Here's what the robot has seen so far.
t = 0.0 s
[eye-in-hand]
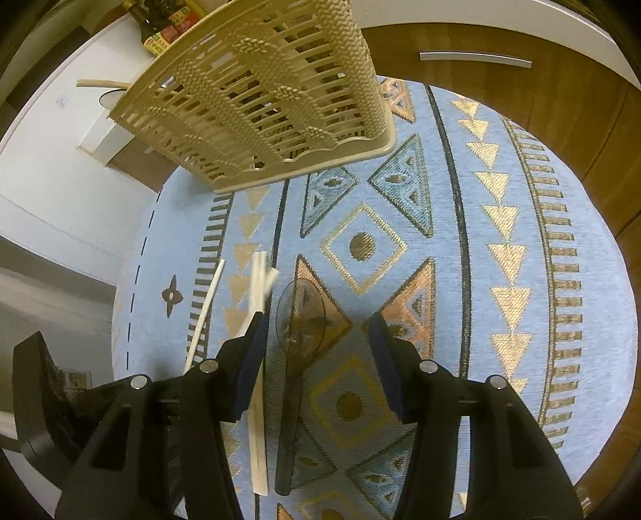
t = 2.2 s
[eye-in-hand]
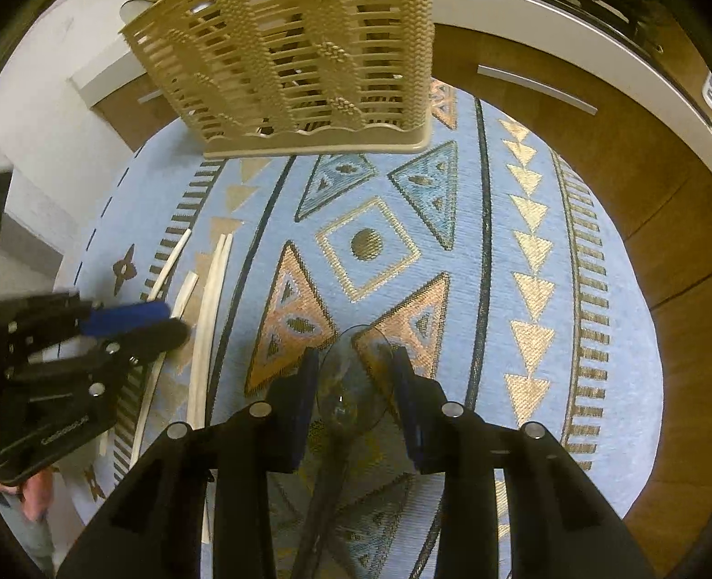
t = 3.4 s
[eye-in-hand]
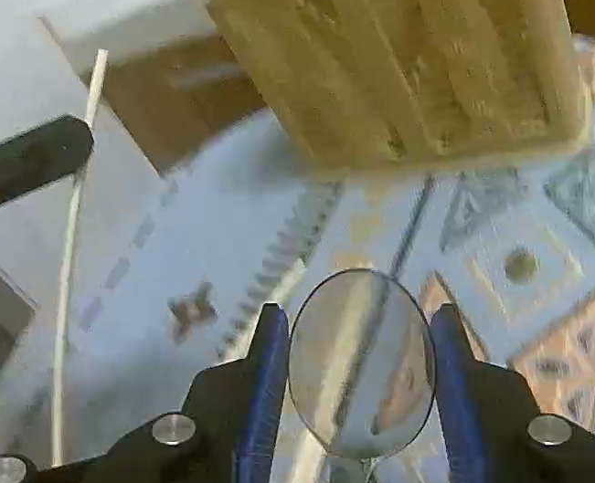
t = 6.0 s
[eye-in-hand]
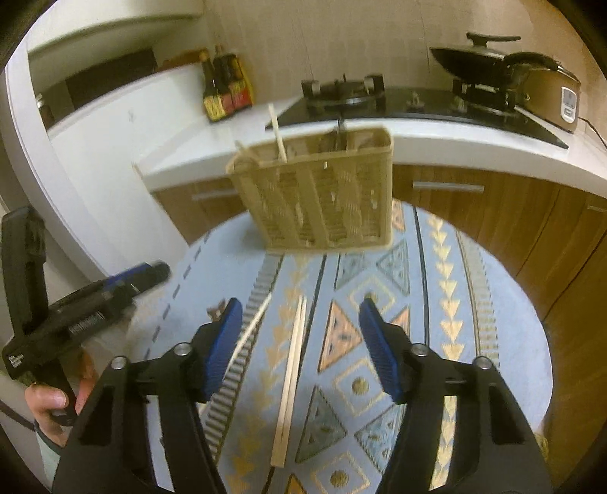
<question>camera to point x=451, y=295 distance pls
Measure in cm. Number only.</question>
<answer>22.9</answer>
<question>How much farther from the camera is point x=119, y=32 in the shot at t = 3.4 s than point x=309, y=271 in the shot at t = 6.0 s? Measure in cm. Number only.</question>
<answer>25.6</answer>
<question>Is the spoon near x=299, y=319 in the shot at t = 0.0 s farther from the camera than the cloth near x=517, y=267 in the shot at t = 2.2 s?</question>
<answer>Yes.</answer>
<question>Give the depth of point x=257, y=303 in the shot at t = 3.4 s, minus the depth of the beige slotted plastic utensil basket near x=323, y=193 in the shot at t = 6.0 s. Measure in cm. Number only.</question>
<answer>7.6</answer>
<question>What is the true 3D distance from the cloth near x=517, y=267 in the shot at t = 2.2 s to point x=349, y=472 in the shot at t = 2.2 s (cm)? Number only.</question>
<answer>13.7</answer>
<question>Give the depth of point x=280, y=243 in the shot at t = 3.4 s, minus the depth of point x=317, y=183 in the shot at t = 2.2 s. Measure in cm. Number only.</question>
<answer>18.2</answer>
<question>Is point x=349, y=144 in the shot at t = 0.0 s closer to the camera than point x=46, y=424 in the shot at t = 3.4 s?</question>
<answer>Yes.</answer>
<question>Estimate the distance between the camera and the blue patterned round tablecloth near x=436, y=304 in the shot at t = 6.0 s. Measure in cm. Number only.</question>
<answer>22.9</answer>
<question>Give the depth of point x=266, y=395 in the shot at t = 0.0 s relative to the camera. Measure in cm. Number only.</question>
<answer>15.3</answer>
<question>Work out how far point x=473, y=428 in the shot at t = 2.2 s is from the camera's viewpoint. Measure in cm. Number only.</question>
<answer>7.0</answer>
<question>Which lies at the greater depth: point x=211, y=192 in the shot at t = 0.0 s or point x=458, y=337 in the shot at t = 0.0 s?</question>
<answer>point x=211, y=192 in the shot at t = 0.0 s</answer>
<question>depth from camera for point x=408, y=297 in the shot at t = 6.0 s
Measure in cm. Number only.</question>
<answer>24.6</answer>
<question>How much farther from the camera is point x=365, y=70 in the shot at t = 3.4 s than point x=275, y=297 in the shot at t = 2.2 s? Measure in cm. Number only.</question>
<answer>13.7</answer>
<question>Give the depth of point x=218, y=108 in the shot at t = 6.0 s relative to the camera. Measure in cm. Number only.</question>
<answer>64.1</answer>
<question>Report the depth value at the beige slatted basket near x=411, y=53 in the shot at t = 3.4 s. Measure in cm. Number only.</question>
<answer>26.4</answer>
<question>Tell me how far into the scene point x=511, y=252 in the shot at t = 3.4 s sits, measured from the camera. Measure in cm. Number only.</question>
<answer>25.8</answer>
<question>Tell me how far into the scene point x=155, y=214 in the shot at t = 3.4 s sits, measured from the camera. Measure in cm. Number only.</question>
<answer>45.7</answer>
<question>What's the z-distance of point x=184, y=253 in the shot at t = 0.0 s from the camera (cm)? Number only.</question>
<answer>23.3</answer>
